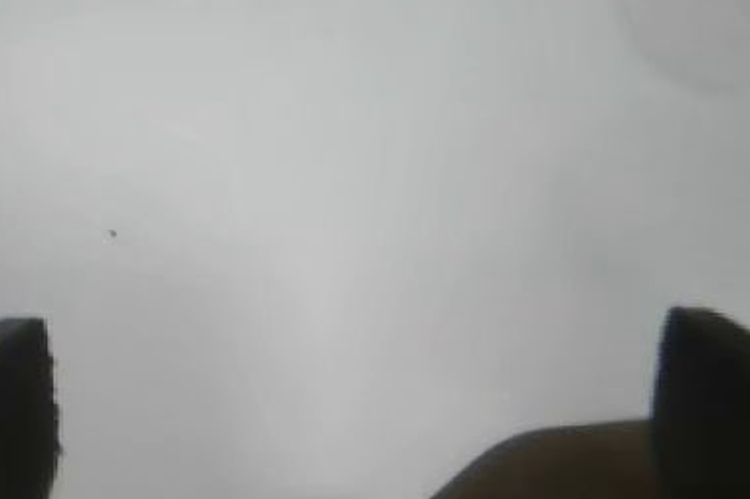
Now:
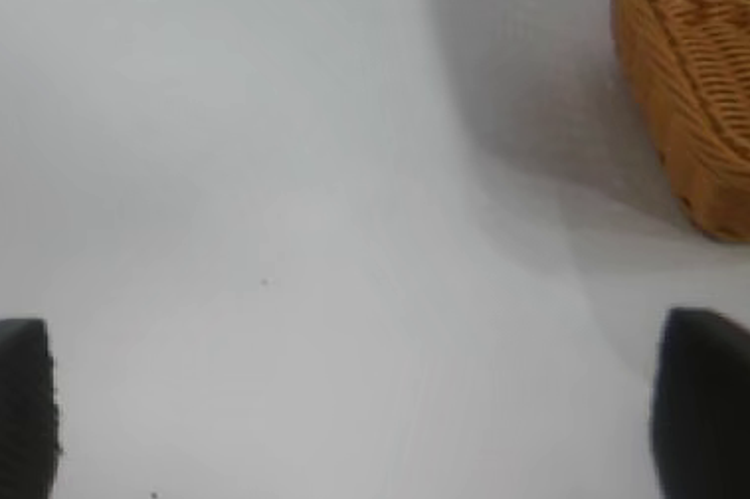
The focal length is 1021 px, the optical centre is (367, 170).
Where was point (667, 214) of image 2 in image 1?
out of view
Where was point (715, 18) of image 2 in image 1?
out of view
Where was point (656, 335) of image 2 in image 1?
[687, 23]
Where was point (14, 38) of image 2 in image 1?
out of view
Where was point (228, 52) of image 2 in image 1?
out of view
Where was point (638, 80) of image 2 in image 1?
out of view
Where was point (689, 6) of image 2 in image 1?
out of view
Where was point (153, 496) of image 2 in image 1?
[113, 234]
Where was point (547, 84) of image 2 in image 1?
out of view
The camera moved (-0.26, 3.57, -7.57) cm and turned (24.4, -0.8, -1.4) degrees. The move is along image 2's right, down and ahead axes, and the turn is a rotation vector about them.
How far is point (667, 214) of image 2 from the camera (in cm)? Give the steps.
Match in image 1: out of view, so can't triangulate
Depth ≈ 46.3 cm
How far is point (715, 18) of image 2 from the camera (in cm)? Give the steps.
Match in image 1: out of view, so can't triangulate
Depth ≈ 52.6 cm
